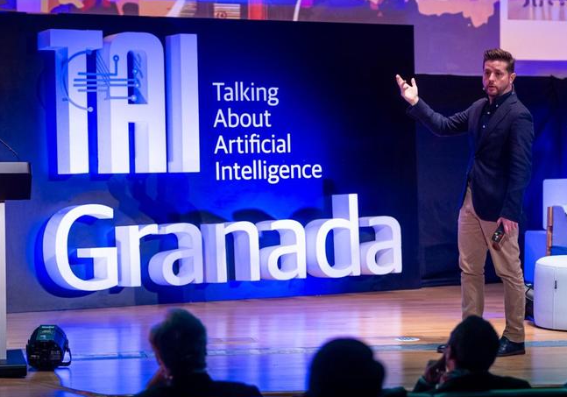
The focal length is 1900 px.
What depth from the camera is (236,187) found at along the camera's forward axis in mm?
14380

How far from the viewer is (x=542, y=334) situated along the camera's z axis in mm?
11179

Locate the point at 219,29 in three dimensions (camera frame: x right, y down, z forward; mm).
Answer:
(-480, -1268, 14253)

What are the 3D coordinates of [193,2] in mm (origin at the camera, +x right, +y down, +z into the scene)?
(-687, -1493, 14456)

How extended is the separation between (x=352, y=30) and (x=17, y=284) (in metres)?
3.44

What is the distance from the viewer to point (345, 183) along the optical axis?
48.9ft

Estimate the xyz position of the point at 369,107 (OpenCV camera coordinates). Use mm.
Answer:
(682, -724, 15084)

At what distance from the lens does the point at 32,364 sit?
9338 mm

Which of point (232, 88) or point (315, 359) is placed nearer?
point (315, 359)

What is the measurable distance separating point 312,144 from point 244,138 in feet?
2.12

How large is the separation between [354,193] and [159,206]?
1798 millimetres

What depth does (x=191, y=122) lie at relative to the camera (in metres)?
13.9

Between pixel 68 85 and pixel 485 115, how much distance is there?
14.2ft

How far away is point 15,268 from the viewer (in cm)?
1338

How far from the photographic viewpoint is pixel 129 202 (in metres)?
13.8

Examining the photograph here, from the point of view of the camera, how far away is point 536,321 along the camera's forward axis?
38.2 feet

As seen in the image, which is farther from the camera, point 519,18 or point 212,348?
point 519,18

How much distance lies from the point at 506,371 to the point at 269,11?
631cm

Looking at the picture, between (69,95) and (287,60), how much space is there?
199 centimetres

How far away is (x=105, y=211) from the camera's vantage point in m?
13.5

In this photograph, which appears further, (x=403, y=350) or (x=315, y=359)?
(x=403, y=350)

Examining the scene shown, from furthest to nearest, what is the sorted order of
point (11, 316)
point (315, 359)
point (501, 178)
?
point (11, 316) > point (501, 178) > point (315, 359)

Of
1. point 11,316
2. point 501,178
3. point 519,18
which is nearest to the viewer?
point 501,178
